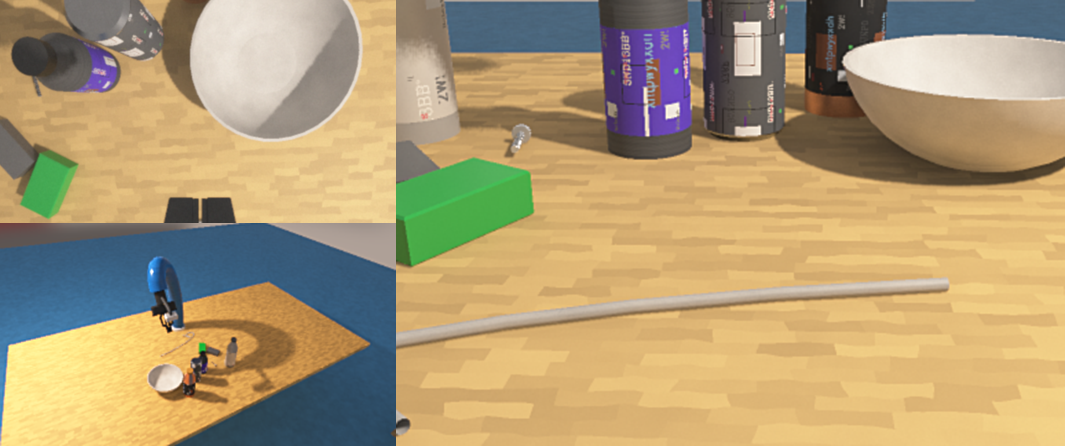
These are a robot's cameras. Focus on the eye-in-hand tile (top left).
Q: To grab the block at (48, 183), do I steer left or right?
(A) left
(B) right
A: (A)
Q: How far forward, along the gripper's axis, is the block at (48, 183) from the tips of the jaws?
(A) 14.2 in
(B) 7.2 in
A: (B)
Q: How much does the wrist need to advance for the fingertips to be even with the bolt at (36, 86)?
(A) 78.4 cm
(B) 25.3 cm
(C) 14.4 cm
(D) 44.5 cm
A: (B)
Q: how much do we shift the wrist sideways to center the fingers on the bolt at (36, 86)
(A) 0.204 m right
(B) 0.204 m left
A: (B)
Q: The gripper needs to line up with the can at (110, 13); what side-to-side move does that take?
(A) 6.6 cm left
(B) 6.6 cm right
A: (A)
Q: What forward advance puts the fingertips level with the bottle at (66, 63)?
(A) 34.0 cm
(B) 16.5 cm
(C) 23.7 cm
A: (B)
